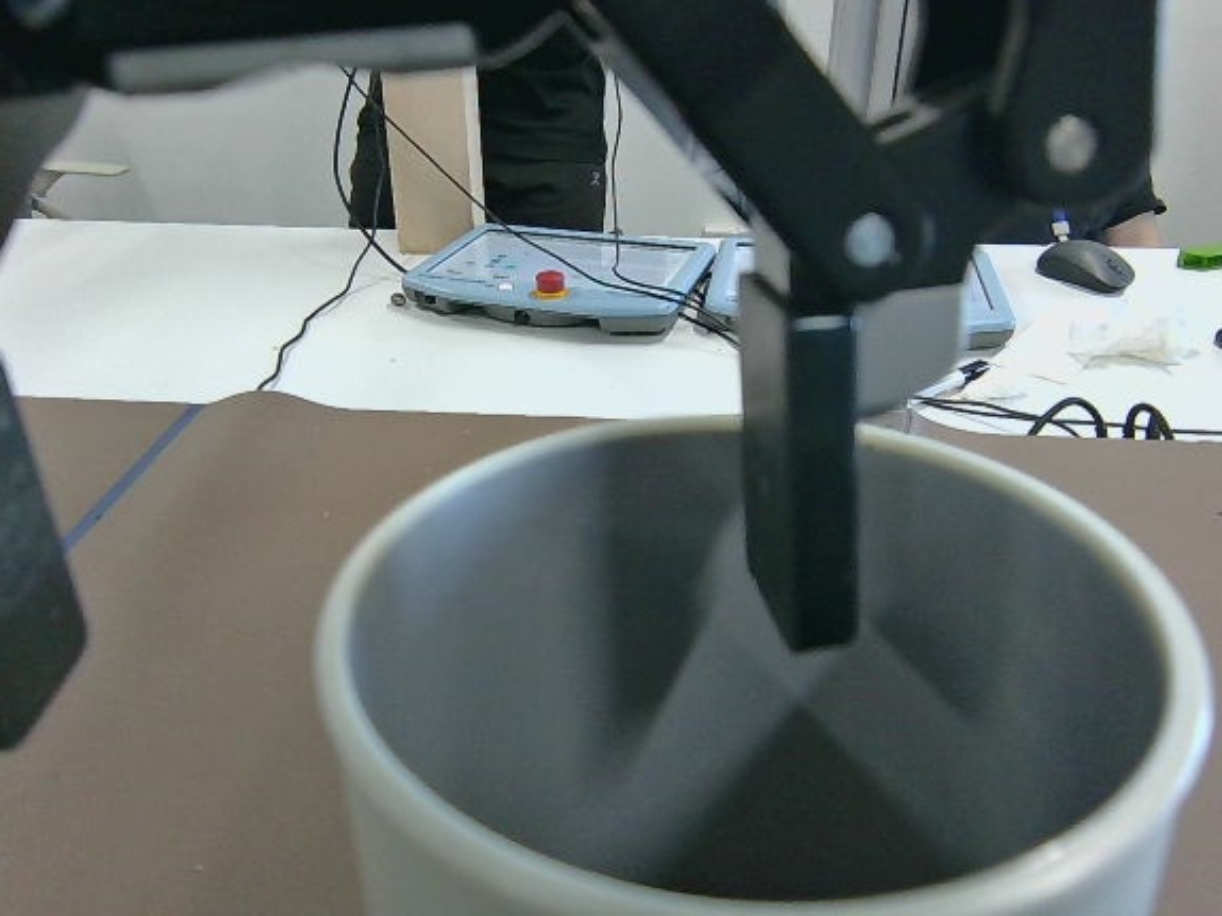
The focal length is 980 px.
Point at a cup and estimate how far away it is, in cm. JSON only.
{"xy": [617, 719], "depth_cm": 17.6}
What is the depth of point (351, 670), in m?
0.120
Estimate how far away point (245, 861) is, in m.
0.328
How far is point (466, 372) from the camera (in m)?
0.903
